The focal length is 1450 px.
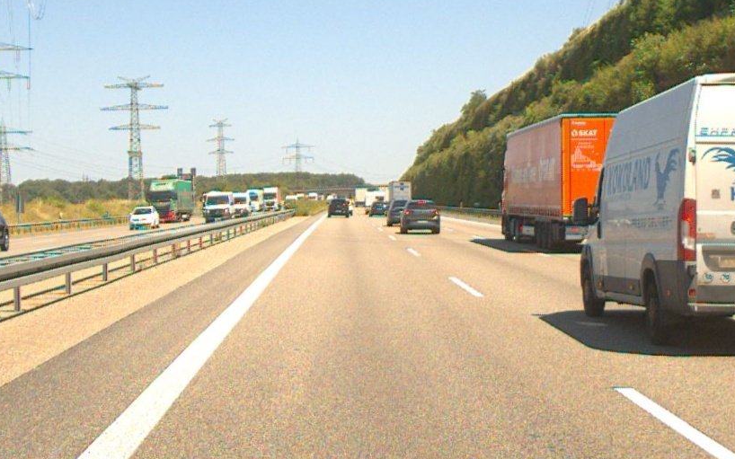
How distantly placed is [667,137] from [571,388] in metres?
4.40

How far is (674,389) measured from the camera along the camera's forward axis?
12117 millimetres

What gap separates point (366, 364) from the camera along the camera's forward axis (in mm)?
13925

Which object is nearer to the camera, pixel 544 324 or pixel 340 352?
pixel 340 352

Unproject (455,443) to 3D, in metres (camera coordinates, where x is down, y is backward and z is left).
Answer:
(1.31, -9.40, -0.56)

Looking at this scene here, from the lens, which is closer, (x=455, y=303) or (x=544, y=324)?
(x=544, y=324)

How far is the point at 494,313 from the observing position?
20.4m

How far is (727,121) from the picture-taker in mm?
13396

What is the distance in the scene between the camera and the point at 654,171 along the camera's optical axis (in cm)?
1610

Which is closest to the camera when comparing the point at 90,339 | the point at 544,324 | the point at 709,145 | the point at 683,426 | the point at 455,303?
the point at 683,426

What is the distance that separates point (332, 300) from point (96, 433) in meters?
13.0

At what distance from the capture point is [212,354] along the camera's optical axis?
1458cm

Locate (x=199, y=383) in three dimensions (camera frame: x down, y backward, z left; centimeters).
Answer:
(124, -1221, 141)

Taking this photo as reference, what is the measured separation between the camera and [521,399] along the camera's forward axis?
1148 cm

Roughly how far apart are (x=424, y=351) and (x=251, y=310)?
587cm

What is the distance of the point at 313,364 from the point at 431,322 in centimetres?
513

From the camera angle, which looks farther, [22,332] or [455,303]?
[455,303]

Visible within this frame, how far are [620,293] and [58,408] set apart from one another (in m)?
9.07

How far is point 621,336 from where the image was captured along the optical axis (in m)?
16.9

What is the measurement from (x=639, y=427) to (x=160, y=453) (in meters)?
3.35

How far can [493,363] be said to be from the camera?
46.0 feet

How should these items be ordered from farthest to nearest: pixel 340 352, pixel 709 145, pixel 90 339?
pixel 90 339
pixel 340 352
pixel 709 145

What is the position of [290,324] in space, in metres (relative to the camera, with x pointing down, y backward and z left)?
(1.13, -18.13, 0.96)
